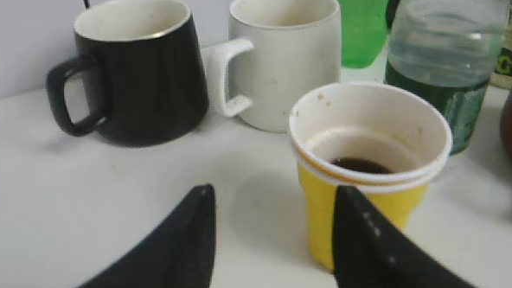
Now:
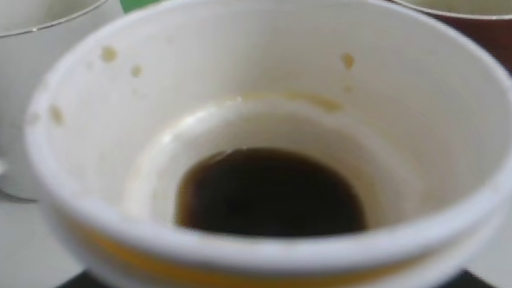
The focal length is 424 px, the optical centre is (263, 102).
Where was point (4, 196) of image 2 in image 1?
[241, 121]
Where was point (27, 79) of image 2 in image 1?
[281, 55]
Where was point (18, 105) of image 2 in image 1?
[271, 70]
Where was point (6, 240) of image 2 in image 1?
[243, 147]
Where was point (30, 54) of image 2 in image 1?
[287, 42]
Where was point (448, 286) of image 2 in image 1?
on the gripper
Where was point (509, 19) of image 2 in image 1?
out of view
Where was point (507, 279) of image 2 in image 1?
out of view
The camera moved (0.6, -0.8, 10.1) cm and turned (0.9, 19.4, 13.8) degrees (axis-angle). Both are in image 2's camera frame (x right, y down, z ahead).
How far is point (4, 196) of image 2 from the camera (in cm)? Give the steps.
In image 1: (241, 121)
Lens distortion: small
Without the rotation = (241, 121) rotated by (-0.9, -19.4, -13.8) degrees = (97, 153)
Disparity in x = 97 - 4 = 93 px
Pixels from centre = 97 - 263 = -166 px
Depth = (focal length * move right - pixels from centre * move ahead) / disparity = (424 * 0.6 - (-166) * 10.1) / 93 = (254.4 - (-1676.6)) / 93 = 1931 / 93 = 20.8 cm
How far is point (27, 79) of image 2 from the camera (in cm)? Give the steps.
In image 1: (281, 55)
Lens distortion: small
Without the rotation = (281, 55) rotated by (-0.9, -19.4, -13.8) degrees = (123, 74)
Disparity in x = 123 - 27 = 96 px
Pixels from centre = 123 - 263 = -140 px
Depth = (focal length * move right - pixels from centre * move ahead) / disparity = (424 * 0.6 - (-140) * 10.1) / 96 = (254.4 - (-1414)) / 96 = 1668.4 / 96 = 17.4 cm
